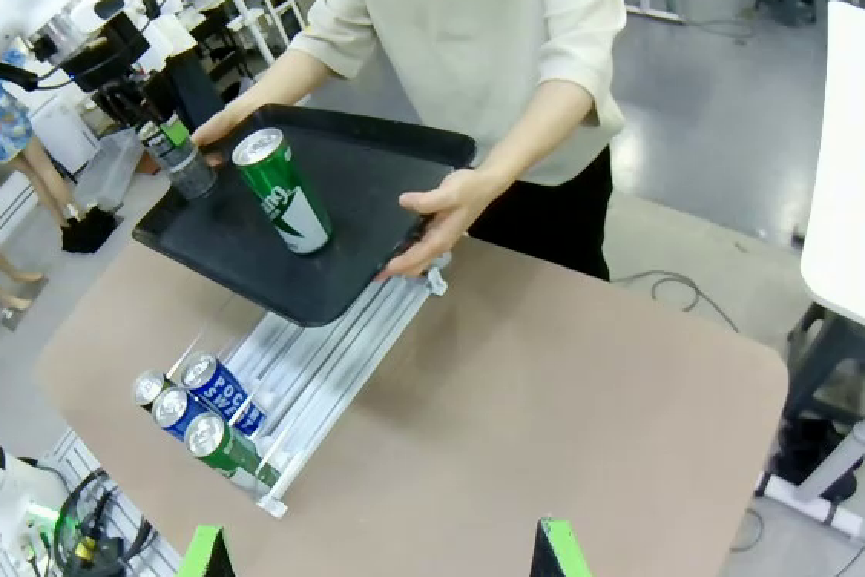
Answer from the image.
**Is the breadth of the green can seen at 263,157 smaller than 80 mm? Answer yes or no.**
yes

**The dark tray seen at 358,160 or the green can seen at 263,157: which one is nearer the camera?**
the green can

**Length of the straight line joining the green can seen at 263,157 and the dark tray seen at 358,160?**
18.4 cm

